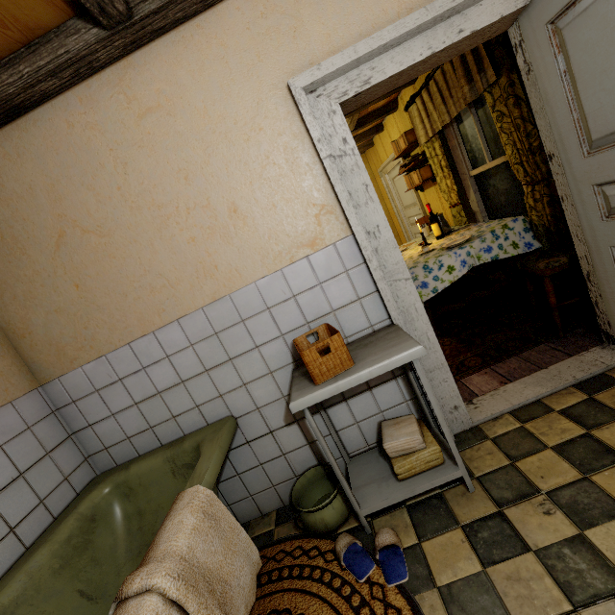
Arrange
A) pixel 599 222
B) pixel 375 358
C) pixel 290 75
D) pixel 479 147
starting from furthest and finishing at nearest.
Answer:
pixel 479 147, pixel 599 222, pixel 290 75, pixel 375 358

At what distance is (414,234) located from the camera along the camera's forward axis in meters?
6.68

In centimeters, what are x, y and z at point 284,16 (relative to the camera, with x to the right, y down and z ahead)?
(-12, -149, 158)

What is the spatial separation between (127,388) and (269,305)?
106 cm

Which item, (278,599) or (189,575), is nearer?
(189,575)

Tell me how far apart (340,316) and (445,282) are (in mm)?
1618

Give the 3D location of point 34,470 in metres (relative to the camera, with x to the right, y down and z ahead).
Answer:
(-1.52, 0.91, 1.71)

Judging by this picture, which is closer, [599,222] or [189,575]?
[189,575]

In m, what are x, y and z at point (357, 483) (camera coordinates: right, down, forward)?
(0.30, 1.04, 1.81)

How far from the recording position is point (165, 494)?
6.09ft

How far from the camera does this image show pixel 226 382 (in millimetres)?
1952

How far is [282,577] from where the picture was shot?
5.42 feet

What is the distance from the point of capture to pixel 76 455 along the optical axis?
6.47ft

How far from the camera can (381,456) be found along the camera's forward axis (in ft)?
6.31

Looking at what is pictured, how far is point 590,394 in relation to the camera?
6.02 ft

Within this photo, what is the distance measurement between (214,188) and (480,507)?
2.17 metres

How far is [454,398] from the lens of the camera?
1973 mm

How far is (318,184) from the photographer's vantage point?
68.2 inches

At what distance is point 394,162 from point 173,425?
575 centimetres

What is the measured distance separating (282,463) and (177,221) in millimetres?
1673

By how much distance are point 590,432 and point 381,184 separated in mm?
6453

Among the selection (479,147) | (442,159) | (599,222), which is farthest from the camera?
(442,159)

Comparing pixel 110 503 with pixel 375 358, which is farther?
pixel 110 503
